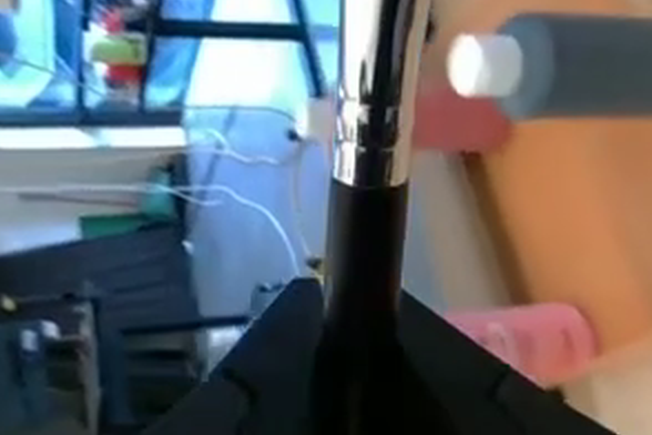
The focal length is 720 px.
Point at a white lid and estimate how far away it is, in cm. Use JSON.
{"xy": [486, 56], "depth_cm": 31.3}
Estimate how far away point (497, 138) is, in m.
0.554
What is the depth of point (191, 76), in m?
4.769
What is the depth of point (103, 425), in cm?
312.6
